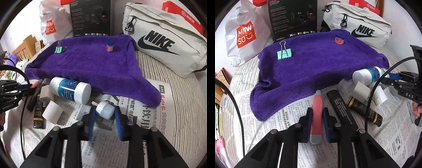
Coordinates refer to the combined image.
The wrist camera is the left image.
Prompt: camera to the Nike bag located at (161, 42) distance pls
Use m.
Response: ~0.16 m.

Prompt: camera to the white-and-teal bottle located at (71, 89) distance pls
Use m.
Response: ~0.11 m.

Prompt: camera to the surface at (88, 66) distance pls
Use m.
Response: ~0.19 m.

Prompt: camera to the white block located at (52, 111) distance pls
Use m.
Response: ~0.10 m.

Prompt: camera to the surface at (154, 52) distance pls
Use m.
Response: ~0.20 m.

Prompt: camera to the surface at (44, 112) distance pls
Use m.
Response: ~0.10 m.

